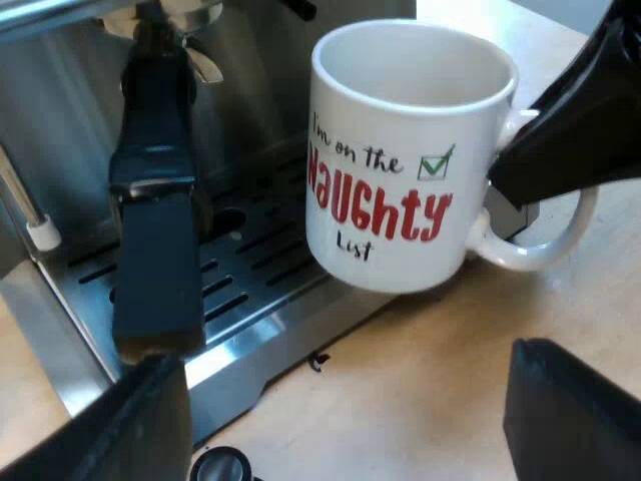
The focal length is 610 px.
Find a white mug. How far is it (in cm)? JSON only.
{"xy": [401, 160], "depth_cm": 22.2}
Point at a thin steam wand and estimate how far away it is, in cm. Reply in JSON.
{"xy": [25, 205], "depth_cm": 29.4}
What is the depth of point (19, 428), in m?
0.330
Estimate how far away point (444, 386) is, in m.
0.352
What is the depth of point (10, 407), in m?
0.338
